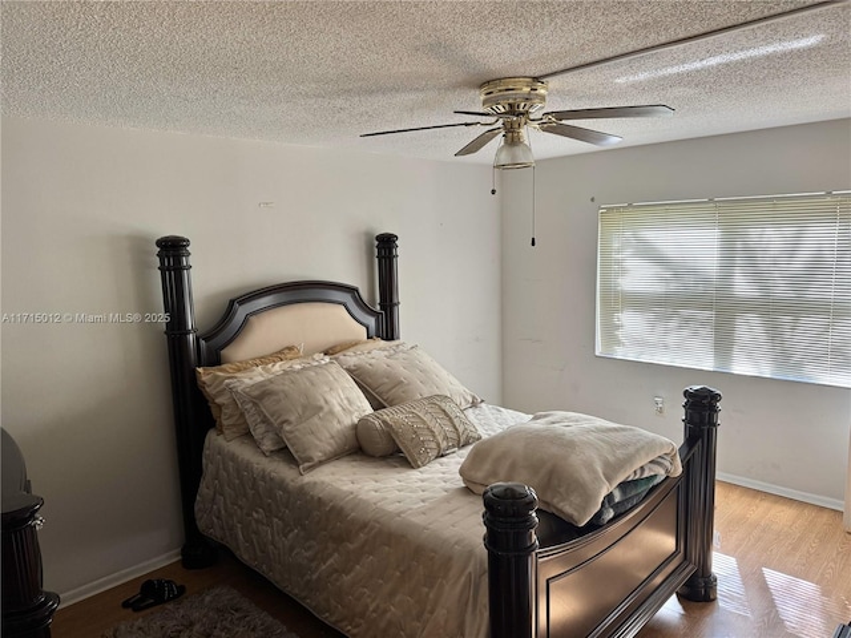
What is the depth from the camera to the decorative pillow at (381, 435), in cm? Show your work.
Opposite edges: (364, 416), (386, 457)
Actual size across the line of sight ≈ 20.7 cm
Size in the image = √((386 − 364)² + (457 − 416)²) = 47 px
Focal length ≈ 580 px
Depth = focal length × actual size ÷ size in the image = 580 × 20.7 ÷ 47 = 255.4 cm
